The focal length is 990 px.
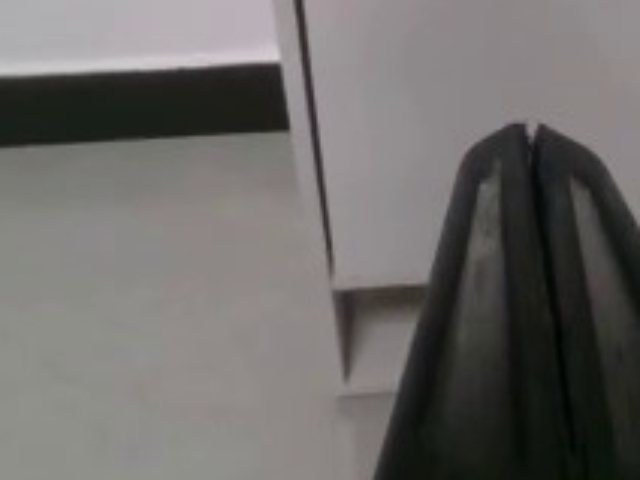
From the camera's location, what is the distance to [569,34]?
34.8 cm

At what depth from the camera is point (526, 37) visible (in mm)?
348

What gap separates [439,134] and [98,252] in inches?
11.81

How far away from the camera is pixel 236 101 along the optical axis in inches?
25.06

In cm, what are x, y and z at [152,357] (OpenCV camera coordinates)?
(-9.3, 6.6, 57.7)

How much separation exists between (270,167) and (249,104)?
0.140 feet

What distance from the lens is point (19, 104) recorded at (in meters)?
0.638

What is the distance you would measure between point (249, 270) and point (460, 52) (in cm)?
28.1

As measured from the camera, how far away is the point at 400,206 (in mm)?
415

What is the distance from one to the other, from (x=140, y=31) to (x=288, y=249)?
6.24 inches

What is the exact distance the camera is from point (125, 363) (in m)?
0.578

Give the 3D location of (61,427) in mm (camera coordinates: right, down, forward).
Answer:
(-138, 101, 560)

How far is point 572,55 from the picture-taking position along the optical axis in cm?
35.5

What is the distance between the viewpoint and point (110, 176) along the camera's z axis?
0.648 metres

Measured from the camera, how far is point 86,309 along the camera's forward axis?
0.598m

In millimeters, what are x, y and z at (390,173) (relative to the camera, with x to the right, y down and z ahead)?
(30, -27, 400)
